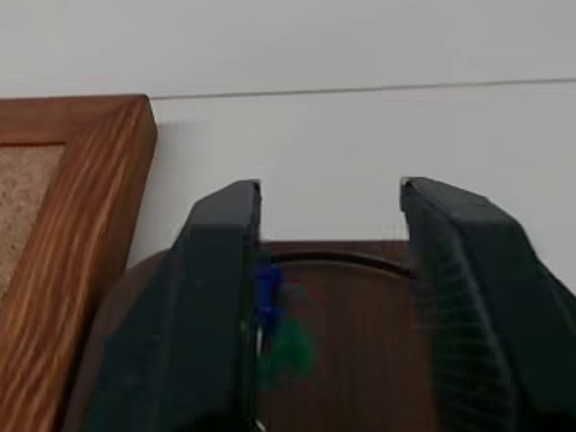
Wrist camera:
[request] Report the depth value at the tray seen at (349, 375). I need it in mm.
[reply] Roughly 135 millimetres.
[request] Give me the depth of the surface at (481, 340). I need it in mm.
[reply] Roughly 69 millimetres.
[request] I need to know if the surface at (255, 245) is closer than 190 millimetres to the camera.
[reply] Yep.
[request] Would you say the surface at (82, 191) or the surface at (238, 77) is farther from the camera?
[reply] The surface at (238, 77).
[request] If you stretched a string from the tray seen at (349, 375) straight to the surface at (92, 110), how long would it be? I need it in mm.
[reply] Roughly 105 millimetres.
